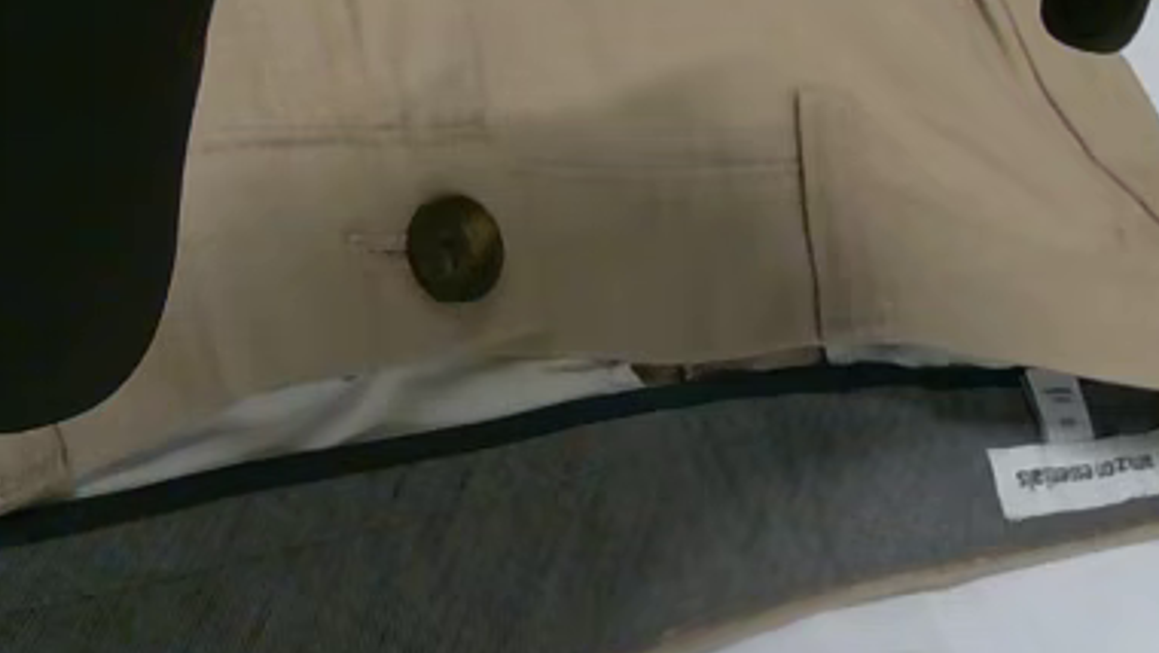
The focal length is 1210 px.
closer to camera: the brown button or the small white label?
=> brown button
Determine the physical width of the brown button. Answer in inches. Just the number.
=> 0.7
